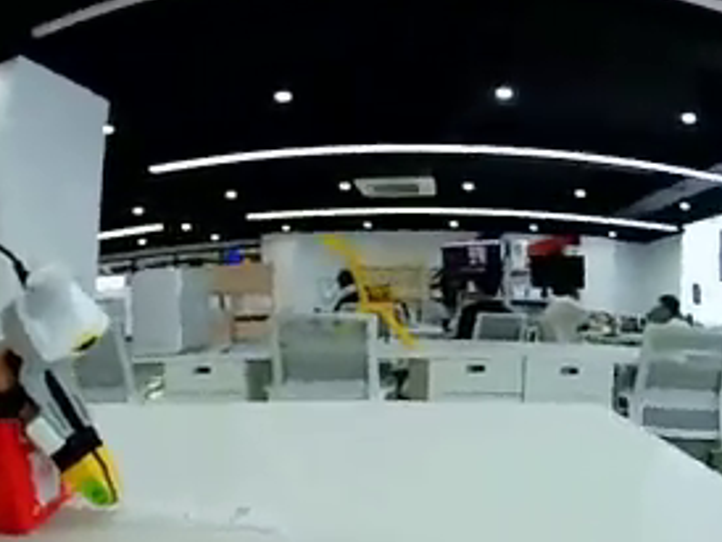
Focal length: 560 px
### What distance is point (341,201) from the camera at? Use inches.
In this image, the depth of point (341,201) is roughly 218.6in.

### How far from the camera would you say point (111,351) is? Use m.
The distance from the camera to point (111,351) is 2.367m.

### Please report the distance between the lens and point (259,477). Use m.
Point (259,477) has a depth from the camera of 0.543m.

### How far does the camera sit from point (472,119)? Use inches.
Along the camera's viewing axis, point (472,119) is 187.8in out.

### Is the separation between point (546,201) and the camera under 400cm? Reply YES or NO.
NO.

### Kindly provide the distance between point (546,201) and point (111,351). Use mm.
Measured point to point, point (546,201) and point (111,351) are 4643mm apart.

